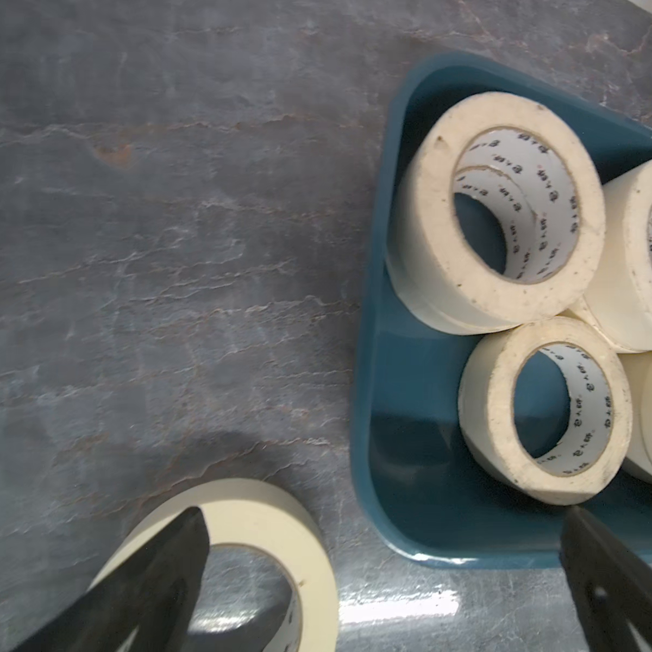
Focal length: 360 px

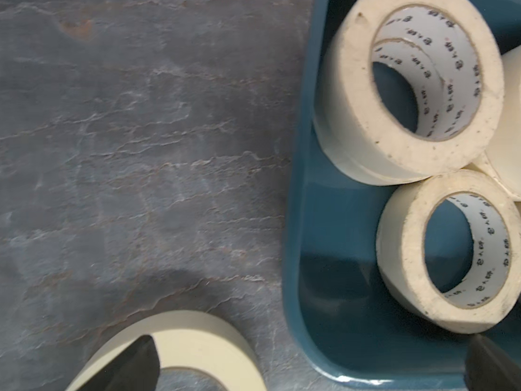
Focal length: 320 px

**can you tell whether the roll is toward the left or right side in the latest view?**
right

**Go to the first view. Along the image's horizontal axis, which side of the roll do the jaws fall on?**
left

